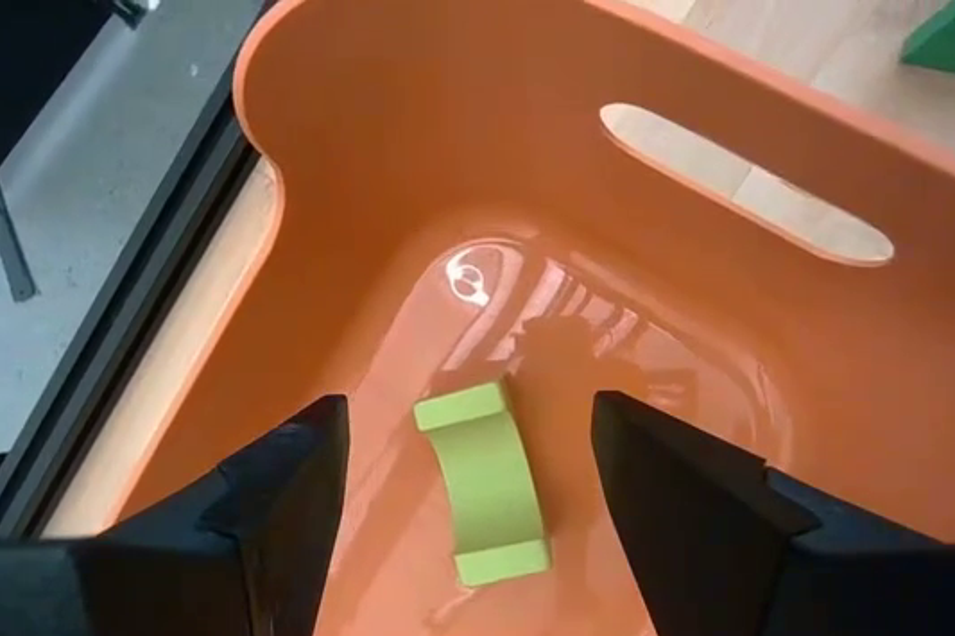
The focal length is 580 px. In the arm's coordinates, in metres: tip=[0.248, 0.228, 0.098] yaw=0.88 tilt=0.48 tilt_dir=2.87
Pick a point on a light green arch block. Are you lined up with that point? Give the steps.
Light green arch block: pixel (482, 482)
Going straight down, the gripper lands at: (499, 408)
Offset right in the image ≈ -0.006 m
Offset up in the image ≈ -0.026 m
Image right, in the arm's axes = (cos(yaw), sin(yaw)) = (cos(0.88), sin(0.88)) = (0.637, 0.771)
Image up, in the arm's axes = (-sin(yaw), cos(yaw)) = (-0.771, 0.637)
Move = offset right × image right + offset up × image up = -0.006 × (0.637, 0.771) + (-0.026) × (-0.771, 0.637) = (0.016, -0.021) m
New position = tip + move = (0.248, 0.228) + (0.016, -0.021) = (0.264, 0.207) m
Distance to move = √(0.016² + (-0.021)²) = 0.026 m
Lined up (within 0.02 m)? 0.026 ≥ 0.02, so no
